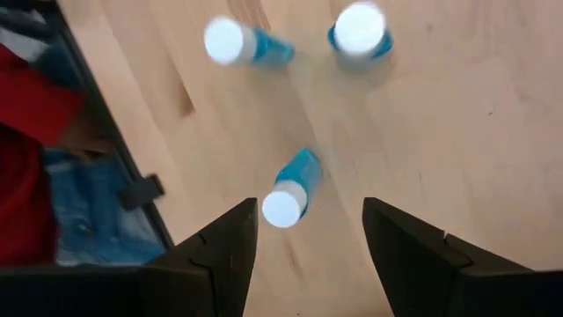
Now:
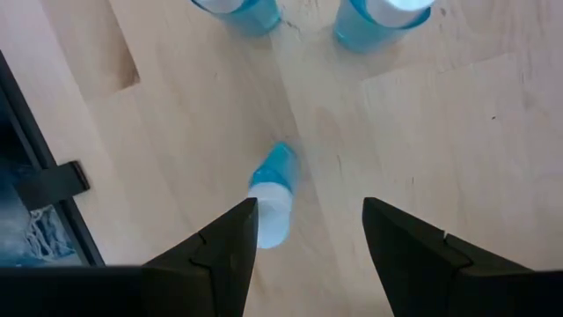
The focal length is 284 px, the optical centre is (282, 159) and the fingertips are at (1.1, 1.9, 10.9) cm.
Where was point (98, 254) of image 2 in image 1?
[171, 242]
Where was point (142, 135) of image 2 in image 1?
[200, 151]
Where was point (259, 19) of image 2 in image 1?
[275, 57]
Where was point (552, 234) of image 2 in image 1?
out of view
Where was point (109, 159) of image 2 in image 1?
[177, 171]
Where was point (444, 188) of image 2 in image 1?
[454, 182]
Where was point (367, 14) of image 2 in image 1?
[343, 51]
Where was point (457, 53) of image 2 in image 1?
[448, 59]
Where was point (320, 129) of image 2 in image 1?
[335, 135]
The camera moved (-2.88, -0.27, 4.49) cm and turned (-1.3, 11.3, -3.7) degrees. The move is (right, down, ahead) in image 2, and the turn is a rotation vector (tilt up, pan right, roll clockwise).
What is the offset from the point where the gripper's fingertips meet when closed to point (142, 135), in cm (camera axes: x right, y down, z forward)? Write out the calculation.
Same point in image 1: (200, 151)
Lens distortion: small
With the camera's turn undone = (200, 151) rotated by (1.3, -11.3, 3.7) degrees = (136, 136)
Parallax in x = 136 - 142 = -6 px, too small to triangulate
Estimated depth ≈ 20.9 cm
Right of the camera = (x - centre x) · depth / focal length = (142 - 282) · 20.9 / 284 = -10.3 cm
Down from the camera = (y - centre y) · depth / focal length = (135 - 159) · 20.9 / 284 = -1.8 cm
From the fingertips = (right, down, depth) - fingertips = (-10.3, -1.8, 20.9) - (1.1, 1.9, 10.9) = (-11.4, -3.7, 10.0) cm
Between the fingers? no
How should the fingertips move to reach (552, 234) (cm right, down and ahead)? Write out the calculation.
Same point in image 1: out of view, so can't triangulate
Estimated depth ≈ 20.6 cm
Right of the camera ≈ 19.8 cm
Down from the camera ≈ 5.5 cm
From the fingertips = (right, down, depth) - fingertips = (19.8, 5.5, 20.6) - (1.1, 1.9, 10.9) = (18.7, 3.6, 9.7) cm
Between the fingers? no
